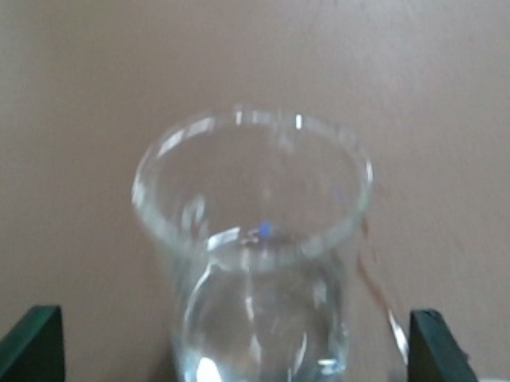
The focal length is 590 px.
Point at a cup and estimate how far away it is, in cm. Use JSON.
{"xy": [251, 197], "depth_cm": 19.9}
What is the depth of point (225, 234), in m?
0.184
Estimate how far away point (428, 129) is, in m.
0.233
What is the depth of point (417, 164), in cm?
21.4
